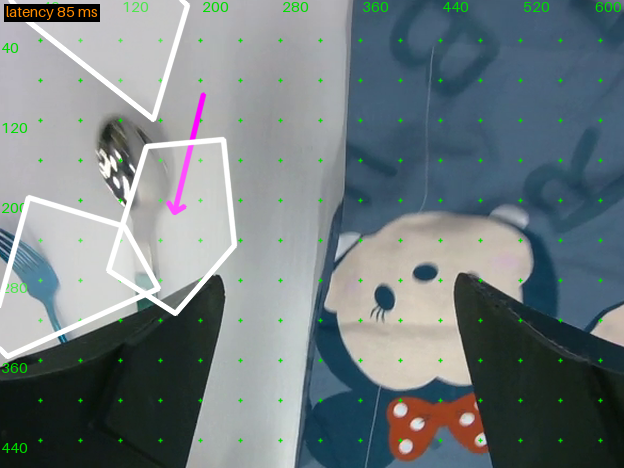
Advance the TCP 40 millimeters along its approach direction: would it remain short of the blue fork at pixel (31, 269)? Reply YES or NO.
YES
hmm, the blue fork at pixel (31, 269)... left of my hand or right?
left
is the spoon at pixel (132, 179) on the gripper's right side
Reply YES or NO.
NO
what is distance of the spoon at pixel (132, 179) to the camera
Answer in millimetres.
250 millimeters
